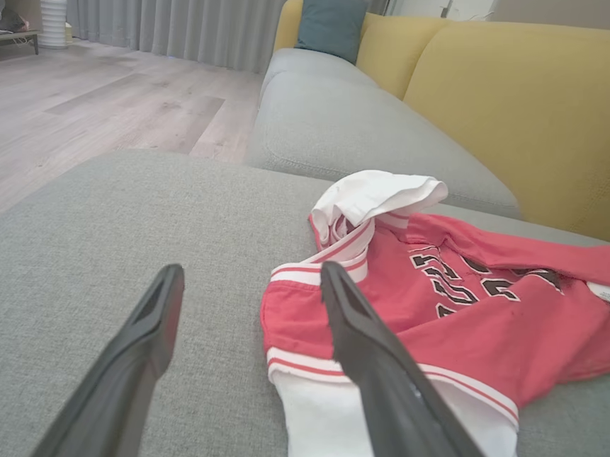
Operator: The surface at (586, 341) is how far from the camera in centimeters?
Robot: Seen from the camera, the surface at (586, 341) lies at a depth of 27.4 cm.
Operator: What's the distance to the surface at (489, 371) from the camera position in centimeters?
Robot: The distance from the camera to the surface at (489, 371) is 23.3 cm.
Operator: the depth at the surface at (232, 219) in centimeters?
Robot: Measured from the camera, the surface at (232, 219) is 33.9 cm away.
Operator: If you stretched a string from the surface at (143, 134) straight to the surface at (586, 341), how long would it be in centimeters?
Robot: The actual distance between the surface at (143, 134) and the surface at (586, 341) is close to 157.1 cm.
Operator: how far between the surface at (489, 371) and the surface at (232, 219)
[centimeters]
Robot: The straight-line distance between the surface at (489, 371) and the surface at (232, 219) is 23.9 cm.
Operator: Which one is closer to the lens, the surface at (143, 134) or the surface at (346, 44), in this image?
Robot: Of the surface at (143, 134) and the surface at (346, 44), nearest the camera position is the surface at (143, 134).
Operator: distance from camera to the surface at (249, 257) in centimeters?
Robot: The distance between the lens and the surface at (249, 257) is 29.3 cm.
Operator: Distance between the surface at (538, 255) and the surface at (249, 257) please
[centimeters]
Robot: distance from the surface at (538, 255) to the surface at (249, 257) is roughly 27.4 cm
